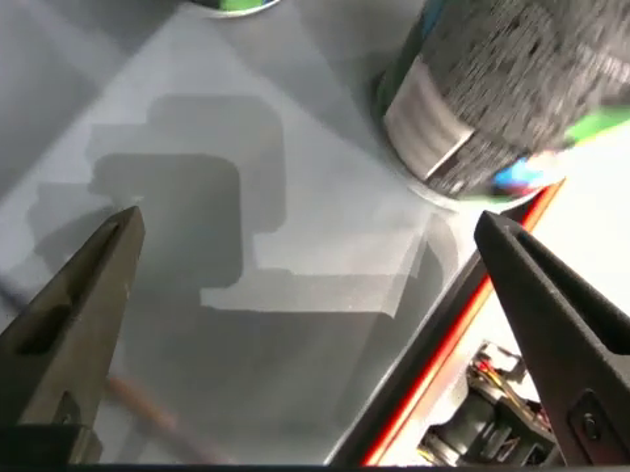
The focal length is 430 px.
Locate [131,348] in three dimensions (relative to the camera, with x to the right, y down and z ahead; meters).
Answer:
(-0.060, 0.037, 0.137)

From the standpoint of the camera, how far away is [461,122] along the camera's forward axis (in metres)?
0.121

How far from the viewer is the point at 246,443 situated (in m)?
0.134

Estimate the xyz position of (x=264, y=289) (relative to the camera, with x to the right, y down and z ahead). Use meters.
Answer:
(-0.017, 0.018, 0.144)

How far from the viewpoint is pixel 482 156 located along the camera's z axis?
5.01 inches

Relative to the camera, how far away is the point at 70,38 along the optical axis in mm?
159

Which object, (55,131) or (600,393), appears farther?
(55,131)

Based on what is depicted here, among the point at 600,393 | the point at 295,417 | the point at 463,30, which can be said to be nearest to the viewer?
the point at 600,393

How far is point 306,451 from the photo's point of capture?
0.134 meters

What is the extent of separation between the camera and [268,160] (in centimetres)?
15.4

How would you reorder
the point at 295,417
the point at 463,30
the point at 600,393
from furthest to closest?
the point at 295,417 > the point at 463,30 > the point at 600,393

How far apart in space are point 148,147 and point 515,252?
121 millimetres

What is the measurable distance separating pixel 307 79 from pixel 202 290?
86mm

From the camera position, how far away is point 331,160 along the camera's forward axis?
0.156m

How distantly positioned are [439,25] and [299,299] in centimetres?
8.9

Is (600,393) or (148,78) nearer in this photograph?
(600,393)

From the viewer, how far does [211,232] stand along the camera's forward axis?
14.7cm

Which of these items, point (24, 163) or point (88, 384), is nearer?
point (88, 384)

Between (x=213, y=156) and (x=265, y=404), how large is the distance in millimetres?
86

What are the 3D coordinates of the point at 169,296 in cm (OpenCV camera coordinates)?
(-4.9, 2.1, 14.1)

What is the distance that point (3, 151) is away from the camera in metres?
0.147

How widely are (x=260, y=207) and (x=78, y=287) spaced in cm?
7.0

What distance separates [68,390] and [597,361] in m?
0.099
